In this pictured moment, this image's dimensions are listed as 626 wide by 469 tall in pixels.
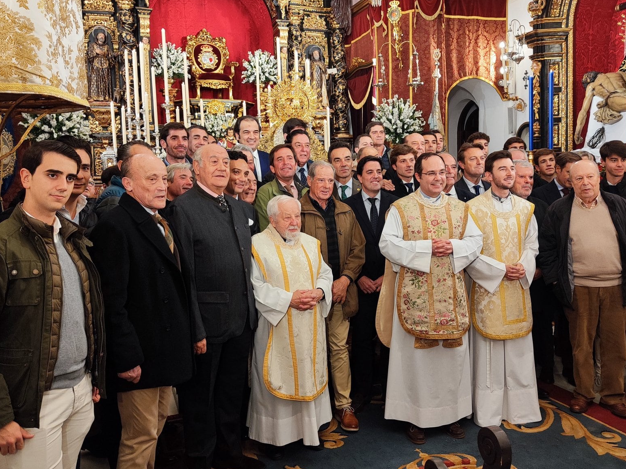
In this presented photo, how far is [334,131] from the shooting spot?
1103cm

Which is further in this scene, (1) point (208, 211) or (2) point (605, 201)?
(2) point (605, 201)

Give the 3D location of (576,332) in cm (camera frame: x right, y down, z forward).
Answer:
(197, 74, 408)

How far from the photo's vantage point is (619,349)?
3998 millimetres

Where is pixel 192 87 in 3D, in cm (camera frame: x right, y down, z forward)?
(-235, -289, 1075)

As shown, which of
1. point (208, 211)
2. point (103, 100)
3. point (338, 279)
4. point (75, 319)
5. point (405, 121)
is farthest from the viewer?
point (103, 100)

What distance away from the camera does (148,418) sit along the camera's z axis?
277 cm

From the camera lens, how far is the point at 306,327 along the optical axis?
348 centimetres

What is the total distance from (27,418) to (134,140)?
2.62 m

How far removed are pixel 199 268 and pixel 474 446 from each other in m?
2.11

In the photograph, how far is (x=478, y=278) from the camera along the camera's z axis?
3.79 meters

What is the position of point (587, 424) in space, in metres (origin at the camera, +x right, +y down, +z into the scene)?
(1.92, 1.33, 3.83)

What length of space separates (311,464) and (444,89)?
7.61m

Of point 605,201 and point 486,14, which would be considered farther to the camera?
point 486,14

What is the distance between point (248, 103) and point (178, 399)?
325 inches

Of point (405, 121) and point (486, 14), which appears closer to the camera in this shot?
point (405, 121)

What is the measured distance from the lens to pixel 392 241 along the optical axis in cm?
365

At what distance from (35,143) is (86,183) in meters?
1.25

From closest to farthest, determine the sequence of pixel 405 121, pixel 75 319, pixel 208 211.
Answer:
pixel 75 319, pixel 208 211, pixel 405 121

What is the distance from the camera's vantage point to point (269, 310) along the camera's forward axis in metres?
3.41

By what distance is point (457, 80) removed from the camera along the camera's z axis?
31.5ft

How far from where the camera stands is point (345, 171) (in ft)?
15.3

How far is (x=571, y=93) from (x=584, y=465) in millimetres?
5024
